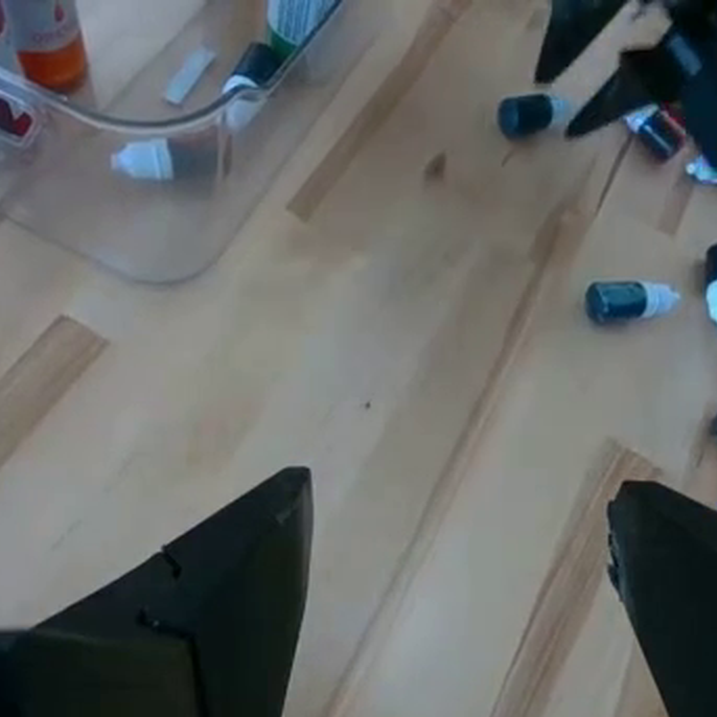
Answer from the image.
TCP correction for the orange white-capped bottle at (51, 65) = 16.1 cm left, then 8.4 cm up.
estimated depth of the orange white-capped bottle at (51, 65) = 28.4 cm.
